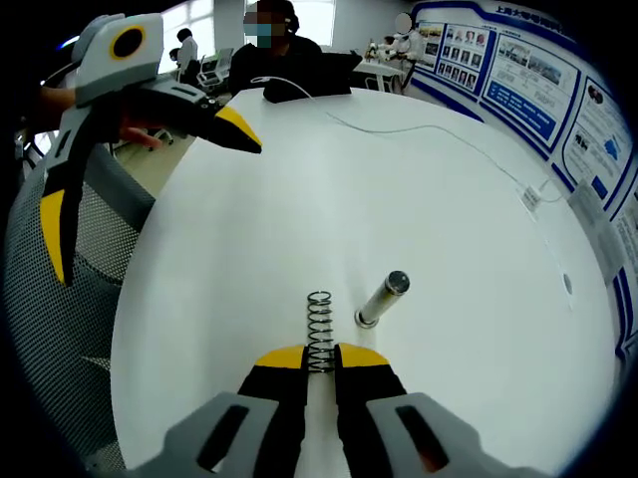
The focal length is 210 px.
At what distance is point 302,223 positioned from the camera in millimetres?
178

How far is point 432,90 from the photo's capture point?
242.5 centimetres

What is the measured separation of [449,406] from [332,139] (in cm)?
32.7

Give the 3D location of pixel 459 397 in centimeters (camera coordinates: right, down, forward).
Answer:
(9.9, 11.0, 9.8)

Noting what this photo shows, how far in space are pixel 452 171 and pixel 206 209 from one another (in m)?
0.33

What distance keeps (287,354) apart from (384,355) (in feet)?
0.22

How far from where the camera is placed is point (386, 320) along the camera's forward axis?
0.441ft

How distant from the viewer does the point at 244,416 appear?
44 millimetres

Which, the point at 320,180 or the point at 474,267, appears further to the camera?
the point at 320,180

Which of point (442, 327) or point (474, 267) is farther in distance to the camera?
point (474, 267)

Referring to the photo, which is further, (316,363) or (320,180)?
(320,180)

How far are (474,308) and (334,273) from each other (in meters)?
0.12

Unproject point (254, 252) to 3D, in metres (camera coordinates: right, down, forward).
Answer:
(-0.053, 0.005, 0.158)

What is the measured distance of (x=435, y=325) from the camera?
0.434 ft

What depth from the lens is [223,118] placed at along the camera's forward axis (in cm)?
11.9

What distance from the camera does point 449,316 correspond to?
0.14 metres

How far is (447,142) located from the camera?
32.5 cm

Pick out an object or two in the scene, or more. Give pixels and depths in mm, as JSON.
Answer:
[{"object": "pin", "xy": [383, 299], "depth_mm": 95}, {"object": "spring", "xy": [319, 327], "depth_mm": 129}]
